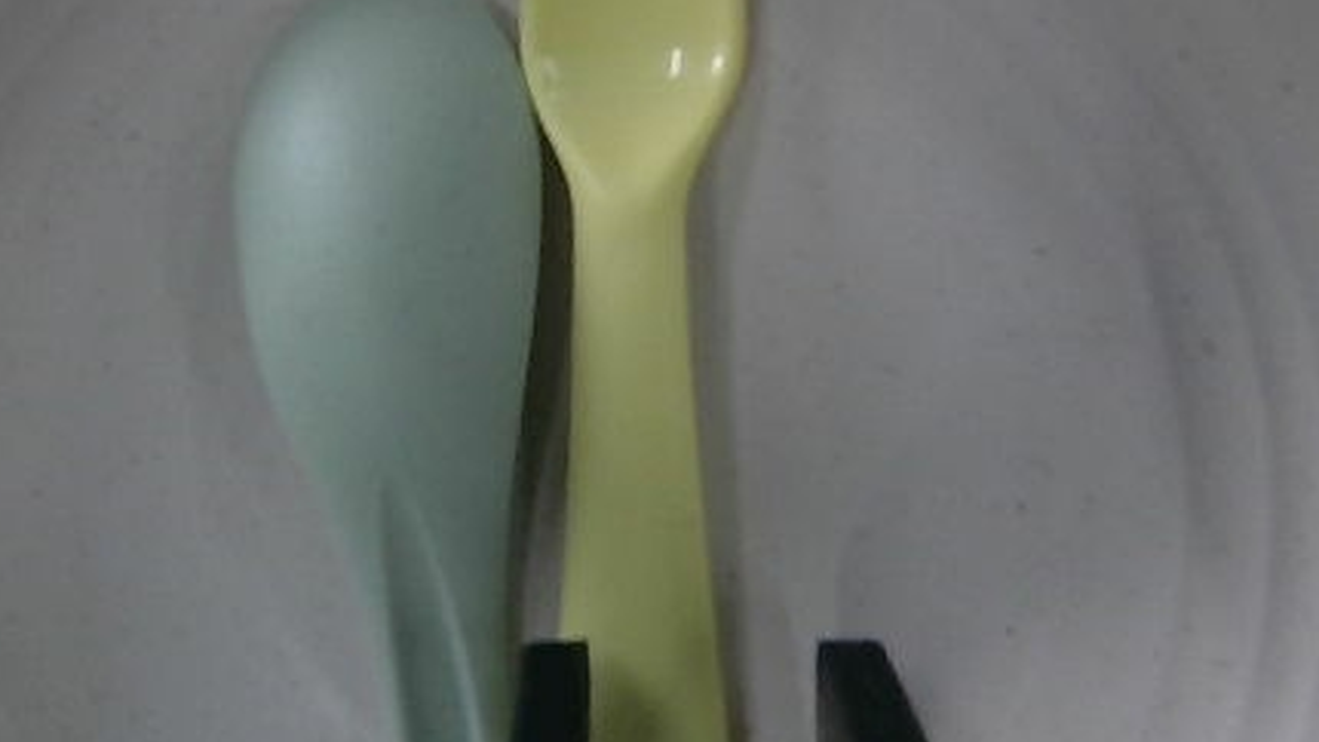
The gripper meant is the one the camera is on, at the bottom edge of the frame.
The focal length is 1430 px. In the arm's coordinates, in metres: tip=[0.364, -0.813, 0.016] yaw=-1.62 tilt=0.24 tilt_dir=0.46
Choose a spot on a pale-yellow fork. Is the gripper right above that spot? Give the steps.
Pale-yellow fork: pixel (636, 65)
Spot straight below the gripper: (701, 729)
Offset right in the picture ≈ -0.005 m
Offset up in the picture ≈ 0.075 m
Picture right, in the arm's axes = (cos(yaw), sin(yaw)) = (cos(-1.62), sin(-1.62)) = (-0.049, -0.999)
Picture up, in the arm's axes = (-sin(yaw), cos(yaw)) = (0.999, -0.049)
Move = offset right × picture right + offset up × picture up = -0.005 × (-0.049, -0.999) + 0.075 × (0.999, -0.049) = (0.075, 0.001) m
New position = tip + move = (0.364, -0.813) + (0.075, 0.001) = (0.439, -0.812) m
Distance to move = √(0.075² + 0.001²) = 0.075 m
Lined up (within 0.02 m)? 0.075 ≥ 0.02, so no
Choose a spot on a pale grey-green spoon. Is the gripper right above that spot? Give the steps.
Pale grey-green spoon: pixel (391, 249)
Spot straight below the gripper: (701, 729)
Offset right in the picture ≈ -0.033 m
Offset up in the picture ≈ 0.054 m
Picture right, in the arm's axes = (cos(yaw), sin(yaw)) = (cos(-1.62), sin(-1.62)) = (-0.049, -0.999)
Picture up, in the arm's axes = (-sin(yaw), cos(yaw)) = (0.999, -0.049)
Move = offset right × picture right + offset up × picture up = -0.033 × (-0.049, -0.999) + 0.054 × (0.999, -0.049) = (0.056, 0.030) m
New position = tip + move = (0.364, -0.813) + (0.056, 0.030) = (0.420, -0.783) m
Distance to move = √(0.056² + 0.030²) = 0.064 m
Lined up (within 0.02 m)? 0.064 ≥ 0.02, so no
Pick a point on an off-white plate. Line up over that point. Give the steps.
Off-white plate: pixel (1142, 249)
Spot straight below the gripper: (701, 729)
Offset right in the picture ≈ 0.050 m
Offset up in the picture ≈ 0.053 m
Picture right, in the arm's axes = (cos(yaw), sin(yaw)) = (cos(-1.62), sin(-1.62)) = (-0.049, -0.999)
Picture up, in the arm's axes = (-sin(yaw), cos(yaw)) = (0.999, -0.049)
Move = offset right × picture right + offset up × picture up = 0.050 × (-0.049, -0.999) + 0.053 × (0.999, -0.049) = (0.050, -0.053) m
New position = tip + move = (0.364, -0.813) + (0.050, -0.053) = (0.414, -0.866) m
Distance to move = √(0.050² + (-0.053)²) = 0.073 m
Already lined up (within 0.02 m)? 0.073 ≥ 0.02, so no
